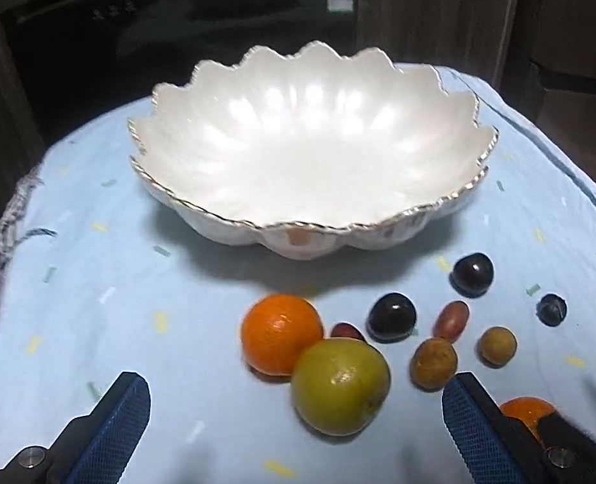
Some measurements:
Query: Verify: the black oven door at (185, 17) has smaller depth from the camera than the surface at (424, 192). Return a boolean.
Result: false
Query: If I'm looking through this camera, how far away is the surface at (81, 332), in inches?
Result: About 8.8 in.
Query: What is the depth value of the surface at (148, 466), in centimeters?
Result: 16.8 cm from the camera.
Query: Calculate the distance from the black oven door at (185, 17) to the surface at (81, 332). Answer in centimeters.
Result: 52.0 cm
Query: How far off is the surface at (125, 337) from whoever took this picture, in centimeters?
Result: Close to 22.4 cm.
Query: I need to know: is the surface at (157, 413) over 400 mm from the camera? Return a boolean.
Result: false
